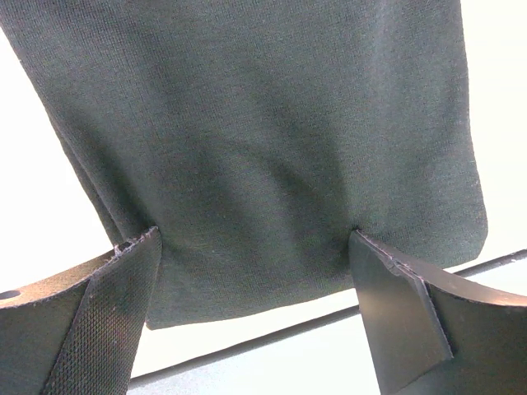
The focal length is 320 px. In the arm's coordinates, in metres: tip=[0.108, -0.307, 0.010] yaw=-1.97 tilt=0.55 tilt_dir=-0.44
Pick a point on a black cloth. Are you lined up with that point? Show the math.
Black cloth: pixel (260, 129)
Going straight down, the gripper lands at: (257, 238)
Error right in the image: about 0.001 m
Error up in the image: about 0.050 m
Image right, in the arm's axes = (cos(yaw), sin(yaw)) = (cos(-1.97), sin(-1.97)) = (-0.389, -0.921)
Image up, in the arm's axes = (-sin(yaw), cos(yaw)) = (0.921, -0.389)
Move = error right * image right + error up * image up = 0.001 * (-0.389, -0.921) + 0.050 * (0.921, -0.389) = (0.046, -0.020) m
New position = tip + move = (0.108, -0.307) + (0.046, -0.020) = (0.154, -0.327) m
Distance to move = sqrt(0.046^2 + (-0.020)^2) = 0.050 m
Lined up (within 0.02 m)? 0.050 >= 0.02, so no
